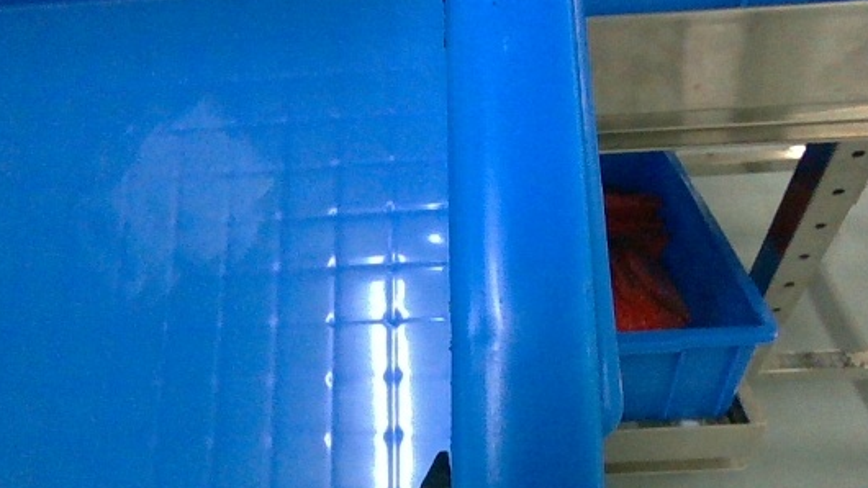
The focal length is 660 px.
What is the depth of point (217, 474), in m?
0.230
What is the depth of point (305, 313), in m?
0.243
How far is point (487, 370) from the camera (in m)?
0.072
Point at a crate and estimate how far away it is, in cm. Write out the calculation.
Location: (682, 374)
Opposite edges: (681, 167), (703, 417)
Size in pixels = sqrt((703 - 681)^2 + (417 - 167)^2) = 251 px
True size: about 35.2 cm
Distance from the camera = focal length * true size / size in pixels = 660 * 35.2 / 251 = 92.6 cm
